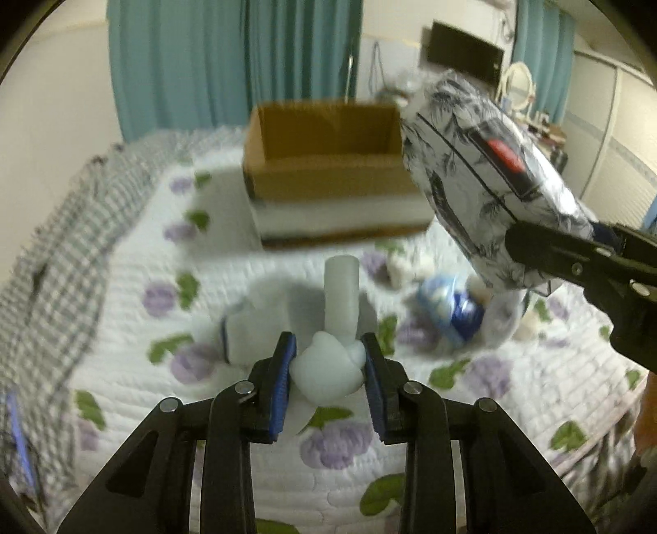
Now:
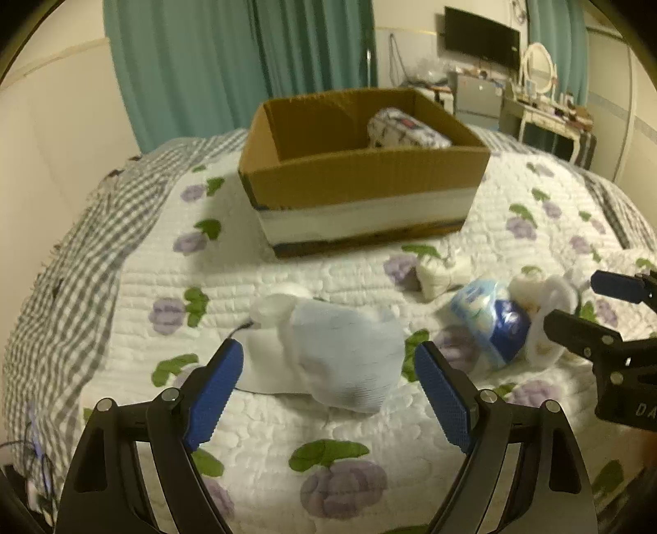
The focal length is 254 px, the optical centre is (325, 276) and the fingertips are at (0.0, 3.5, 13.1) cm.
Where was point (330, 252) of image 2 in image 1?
[312, 245]
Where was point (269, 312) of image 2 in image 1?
[259, 297]
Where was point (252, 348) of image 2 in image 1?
[243, 329]
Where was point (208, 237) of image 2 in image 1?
[197, 227]
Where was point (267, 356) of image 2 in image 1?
[258, 336]
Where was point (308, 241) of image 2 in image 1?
[294, 235]
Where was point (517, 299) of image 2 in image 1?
[473, 292]
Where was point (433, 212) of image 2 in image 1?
[404, 215]
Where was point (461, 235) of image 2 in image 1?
[426, 237]
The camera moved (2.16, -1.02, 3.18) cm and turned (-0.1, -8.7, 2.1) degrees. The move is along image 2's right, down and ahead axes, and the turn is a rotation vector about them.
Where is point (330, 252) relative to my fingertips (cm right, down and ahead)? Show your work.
Same point in image 1: (312, 245)
Lens distortion: small
Without the rotation = (312, 245) rotated by (0.1, 8.7, -2.1) degrees = (350, 244)
Shift in x = 350 - 330 = 20 px
Pixels from centre = 350 - 325 = 25 px
Depth = (focal length * move right - pixels from centre * move ahead) / shift = (254 * 2.16 - 25 * 3.18) / 20 = (548.64 - 79.5) / 20 = 469.14 / 20 = 23.5 cm
Right of the camera = (x - centre x) * depth / focal length = (330 - 325) * 23.5 / 254 = 0.5 cm
Down from the camera = (y - centre y) * depth / focal length = (252 - 276) * 23.5 / 254 = -2.2 cm
From the fingertips = (right, down, depth) - fingertips = (0.5, -2.2, 23.5) - (0.0, 3.5, 13.1) = (0.5, -5.7, 10.4) cm
Between the fingers? no
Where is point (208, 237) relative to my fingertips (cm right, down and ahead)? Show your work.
Same point in image 1: (197, 227)
Lens distortion: too large to triangulate
Depth: about 27.8 cm
Right of the camera: about -14.0 cm
Down from the camera: about -4.7 cm
From the fingertips = (right, down, depth) - fingertips = (-14.0, -4.7, 27.8) - (0.0, 3.5, 13.1) = (-14.0, -8.2, 14.7) cm
Between the fingers? no
